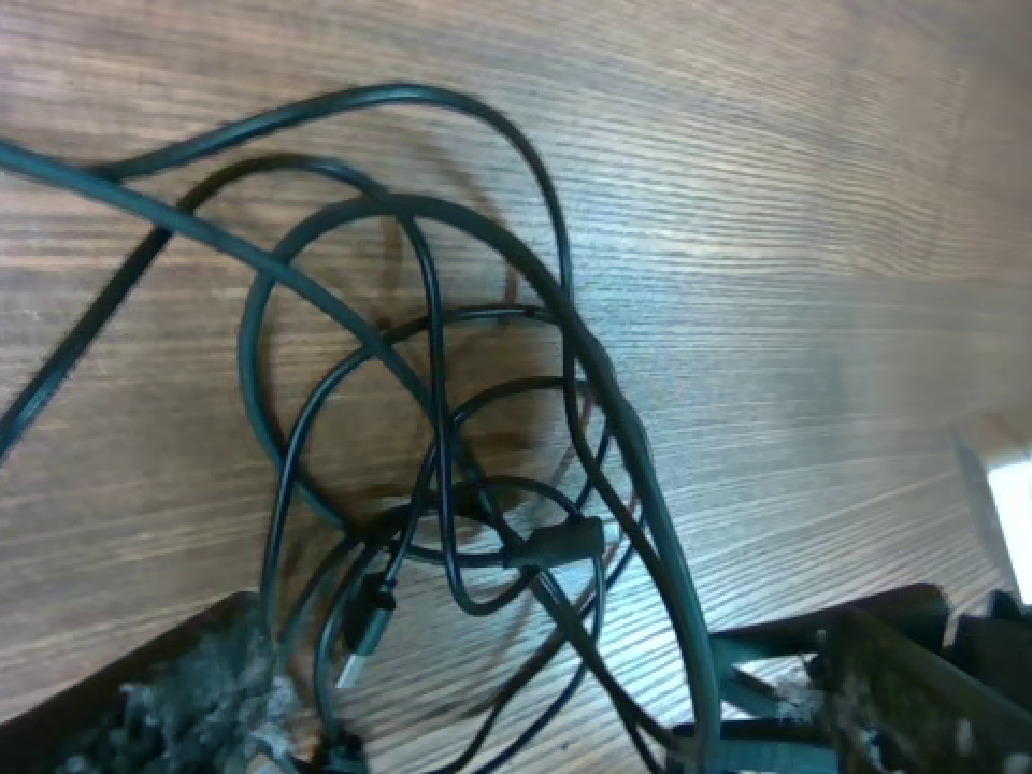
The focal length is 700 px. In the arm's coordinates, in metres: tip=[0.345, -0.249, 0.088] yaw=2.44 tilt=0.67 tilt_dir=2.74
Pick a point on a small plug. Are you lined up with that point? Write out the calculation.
Small plug: pixel (370, 609)
Going straight down, the gripper lands at: (309, 437)
Error right in the image ≈ 0.009 m
Error up in the image ≈ -0.048 m
Image right, in the arm's axes = (cos(yaw), sin(yaw)) = (cos(2.44), sin(2.44)) = (-0.764, 0.645)
Image up, in the arm's axes = (-sin(yaw), cos(yaw)) = (-0.645, -0.764)
Move = error right * image right + error up * image up = 0.009 * (-0.764, 0.645) + (-0.048) * (-0.645, -0.764) = (0.024, 0.042) m
Goal = tip + move = (0.345, -0.249) + (0.024, 0.042) = (0.369, -0.207) m
Length of the move = sqrt(0.024^2 + 0.042^2) = 0.048 m
Lined up (within 0.02 m)? 0.048 >= 0.02, so no
